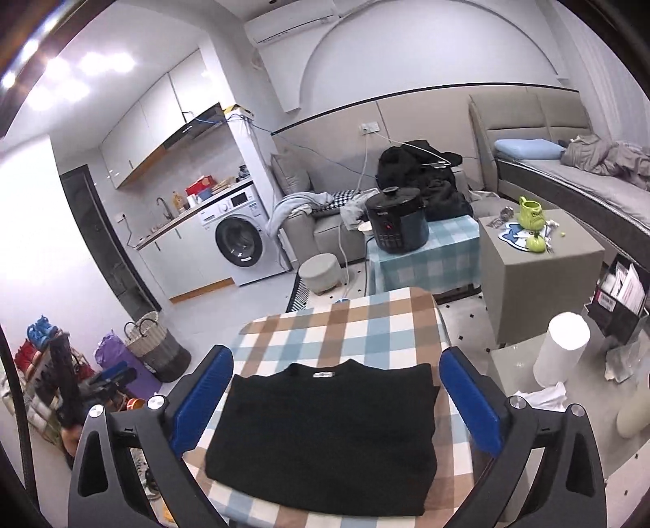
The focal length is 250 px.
* **nearer item, the neat rectangle seen at (329,435) vs the checked tabletop seen at (345,325):** The neat rectangle.
* **nearer item, the surface at (187,143) vs the surface at (375,443):** The surface at (375,443).
* **nearer item, the surface at (512,279) vs the surface at (399,127):** The surface at (512,279).
* **nearer item, the surface at (527,366) vs the surface at (295,256):** The surface at (527,366).
* **viewer distance to the surface at (292,111):** 220.4 cm.
* **Euclidean distance the neat rectangle seen at (329,435) to the checked tabletop seen at (345,325):** 37.8 cm.
